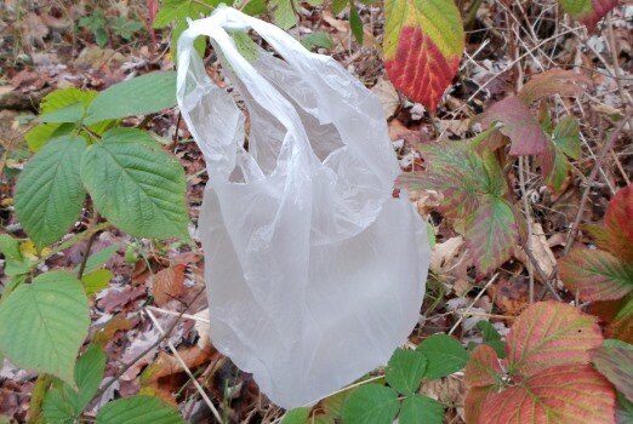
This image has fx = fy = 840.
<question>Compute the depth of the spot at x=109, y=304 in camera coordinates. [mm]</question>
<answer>~1536 mm</answer>
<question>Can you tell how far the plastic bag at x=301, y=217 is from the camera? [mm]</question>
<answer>~957 mm</answer>
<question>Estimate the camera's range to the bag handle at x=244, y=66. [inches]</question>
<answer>~37 in</answer>
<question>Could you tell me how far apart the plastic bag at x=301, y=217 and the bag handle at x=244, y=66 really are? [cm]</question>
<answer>~18 cm</answer>
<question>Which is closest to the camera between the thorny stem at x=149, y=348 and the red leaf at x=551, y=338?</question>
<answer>the red leaf</answer>
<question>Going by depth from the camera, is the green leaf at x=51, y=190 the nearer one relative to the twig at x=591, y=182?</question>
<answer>yes</answer>
